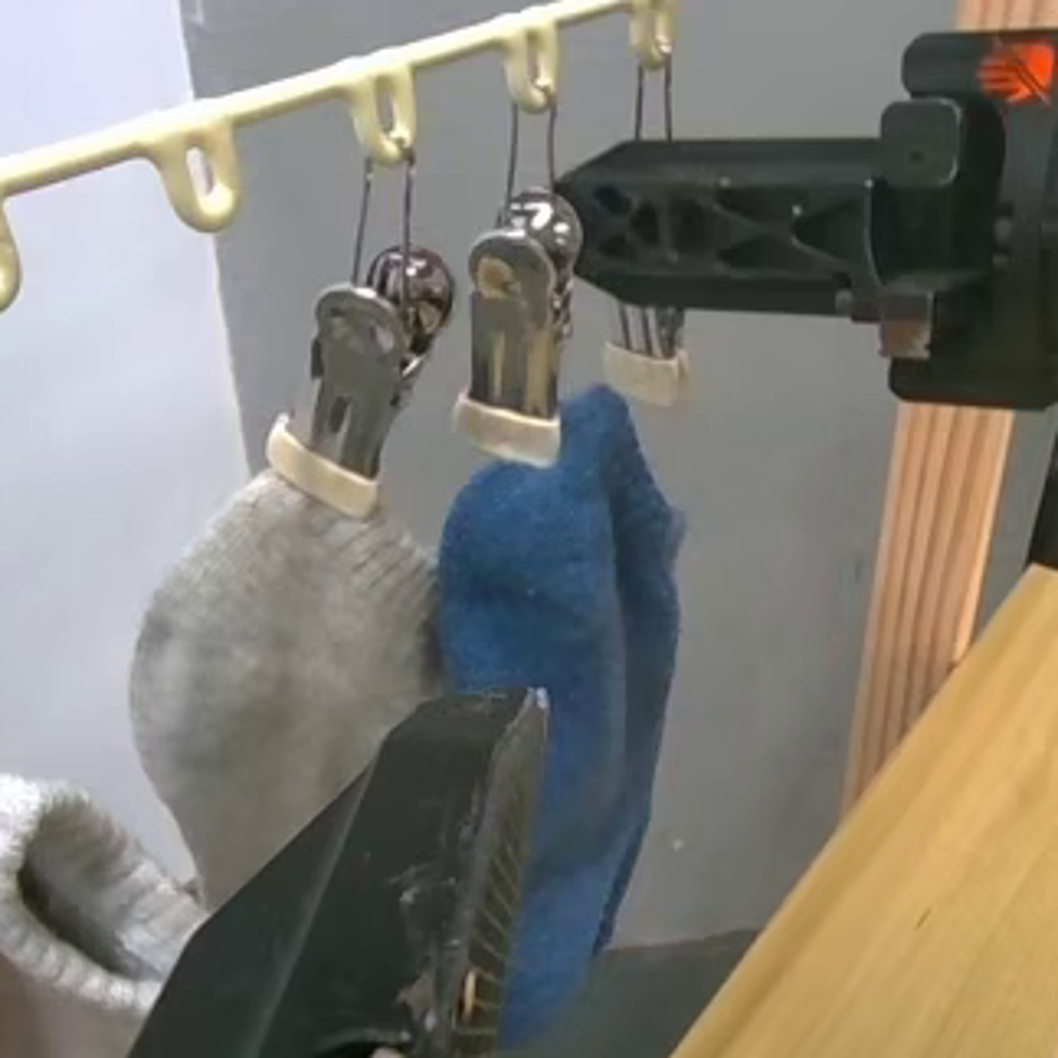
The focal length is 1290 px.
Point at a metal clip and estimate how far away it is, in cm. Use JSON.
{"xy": [522, 266], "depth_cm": 21.3}
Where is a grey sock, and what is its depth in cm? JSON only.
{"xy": [289, 646], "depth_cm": 23.9}
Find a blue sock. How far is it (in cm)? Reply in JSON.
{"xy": [529, 555], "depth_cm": 23.4}
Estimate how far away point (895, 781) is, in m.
0.522
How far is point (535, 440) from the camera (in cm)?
22.7
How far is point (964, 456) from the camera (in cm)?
53.8
